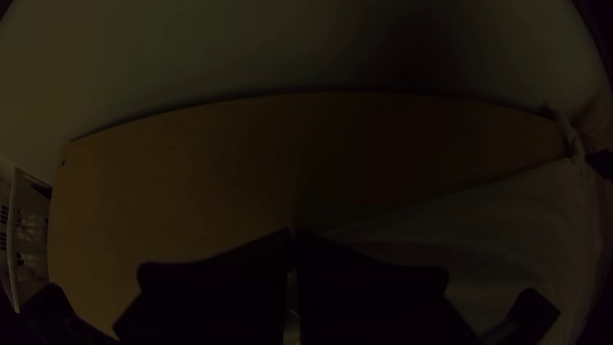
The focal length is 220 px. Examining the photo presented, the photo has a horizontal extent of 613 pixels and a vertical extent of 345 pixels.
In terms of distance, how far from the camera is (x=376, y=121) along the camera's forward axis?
0.125 m

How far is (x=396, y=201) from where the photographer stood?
0.361 feet

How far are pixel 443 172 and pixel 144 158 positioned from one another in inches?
8.41

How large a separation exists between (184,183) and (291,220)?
0.254 feet

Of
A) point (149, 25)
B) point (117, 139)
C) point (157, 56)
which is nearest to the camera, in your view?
point (149, 25)

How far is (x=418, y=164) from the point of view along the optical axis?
0.379 ft

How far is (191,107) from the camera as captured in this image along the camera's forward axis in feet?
0.517

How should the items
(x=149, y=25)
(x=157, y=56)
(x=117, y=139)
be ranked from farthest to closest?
(x=117, y=139) → (x=157, y=56) → (x=149, y=25)

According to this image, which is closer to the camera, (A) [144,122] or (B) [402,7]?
(B) [402,7]

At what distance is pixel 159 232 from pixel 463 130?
0.740 feet

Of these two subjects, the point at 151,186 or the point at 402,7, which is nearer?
the point at 402,7

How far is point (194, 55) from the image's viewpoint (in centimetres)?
12.9

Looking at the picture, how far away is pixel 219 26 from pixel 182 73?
5.2cm

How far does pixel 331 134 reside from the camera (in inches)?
4.91

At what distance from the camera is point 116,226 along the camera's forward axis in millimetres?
131

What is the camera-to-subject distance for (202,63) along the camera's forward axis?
137 millimetres

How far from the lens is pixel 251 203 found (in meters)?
0.131

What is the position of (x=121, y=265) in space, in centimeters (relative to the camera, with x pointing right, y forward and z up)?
(-13.2, 12.0, -6.9)

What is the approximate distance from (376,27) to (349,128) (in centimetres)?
7.6

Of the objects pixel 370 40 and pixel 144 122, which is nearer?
pixel 370 40

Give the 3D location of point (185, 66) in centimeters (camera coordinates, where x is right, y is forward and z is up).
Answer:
(-8.0, 13.7, 8.1)

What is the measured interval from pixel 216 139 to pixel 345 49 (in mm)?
112

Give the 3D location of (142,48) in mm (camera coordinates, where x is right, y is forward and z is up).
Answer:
(-107, 110, 90)
